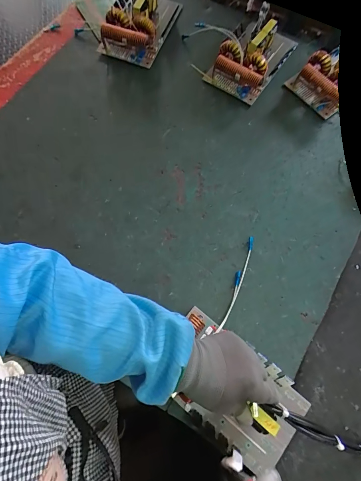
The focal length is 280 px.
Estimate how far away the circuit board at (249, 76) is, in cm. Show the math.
Opposite edges: (276, 20), (222, 91)
True size ≈ 19.3 cm
Size in pixels = √((276 − 222)² + (91 − 20)²) = 89 px
Depth = focal length × true size / size in pixels = 280 × 19.3 / 89 = 60.7 cm
